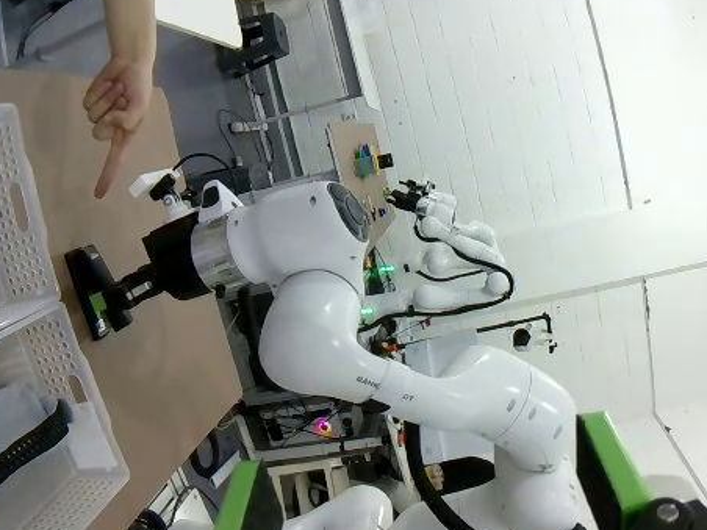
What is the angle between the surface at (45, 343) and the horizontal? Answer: ~84°
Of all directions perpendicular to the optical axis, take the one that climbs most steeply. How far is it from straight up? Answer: ~14°
